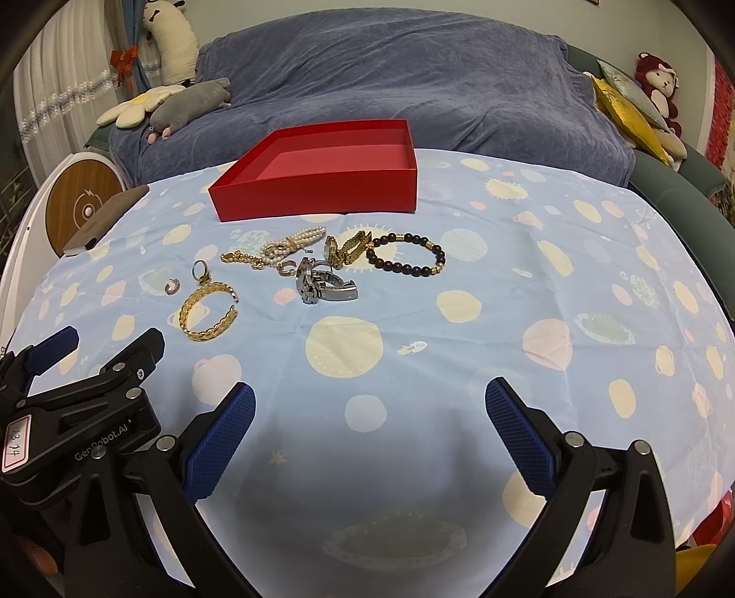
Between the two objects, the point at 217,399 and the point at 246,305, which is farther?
the point at 246,305

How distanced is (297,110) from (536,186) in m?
0.792

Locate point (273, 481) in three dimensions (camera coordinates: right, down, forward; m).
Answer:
(-0.053, 0.102, 0.128)

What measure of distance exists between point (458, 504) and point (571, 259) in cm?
25.6

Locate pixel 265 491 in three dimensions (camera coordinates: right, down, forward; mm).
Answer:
(-57, 107, 123)

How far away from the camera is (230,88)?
1.039 metres

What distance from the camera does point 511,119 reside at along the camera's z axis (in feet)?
2.283

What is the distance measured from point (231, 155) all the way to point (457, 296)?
0.962 m

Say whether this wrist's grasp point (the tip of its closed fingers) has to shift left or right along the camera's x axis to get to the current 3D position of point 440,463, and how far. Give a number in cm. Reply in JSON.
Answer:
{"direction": "right", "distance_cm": 3.9}

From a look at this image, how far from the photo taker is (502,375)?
16.5 cm

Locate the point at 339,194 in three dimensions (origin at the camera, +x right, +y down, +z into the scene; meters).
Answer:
(-0.030, -0.108, 0.279)

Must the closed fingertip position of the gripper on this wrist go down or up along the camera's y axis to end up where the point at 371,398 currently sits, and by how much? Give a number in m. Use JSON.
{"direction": "down", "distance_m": 0.023}

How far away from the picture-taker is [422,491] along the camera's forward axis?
12.4 cm

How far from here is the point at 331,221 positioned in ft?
0.948

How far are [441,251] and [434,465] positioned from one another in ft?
0.575

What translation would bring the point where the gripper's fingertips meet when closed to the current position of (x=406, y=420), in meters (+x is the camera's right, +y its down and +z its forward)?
(0.021, 0.034, 0.023)

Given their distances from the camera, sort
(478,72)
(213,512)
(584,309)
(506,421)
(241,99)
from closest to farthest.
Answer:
1. (506,421)
2. (213,512)
3. (584,309)
4. (478,72)
5. (241,99)

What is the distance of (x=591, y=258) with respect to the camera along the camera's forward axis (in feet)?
0.790

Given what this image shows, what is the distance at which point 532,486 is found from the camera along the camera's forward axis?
0.062 m

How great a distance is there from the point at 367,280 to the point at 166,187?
1.621 ft

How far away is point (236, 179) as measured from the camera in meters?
0.332

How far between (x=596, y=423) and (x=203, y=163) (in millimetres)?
1195

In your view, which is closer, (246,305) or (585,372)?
(585,372)

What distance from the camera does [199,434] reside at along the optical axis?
0.069m

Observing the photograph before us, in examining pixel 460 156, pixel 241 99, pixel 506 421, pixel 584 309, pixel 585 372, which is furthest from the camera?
pixel 241 99

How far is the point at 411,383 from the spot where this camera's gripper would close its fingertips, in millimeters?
49

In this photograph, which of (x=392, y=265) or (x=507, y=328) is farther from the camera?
(x=392, y=265)
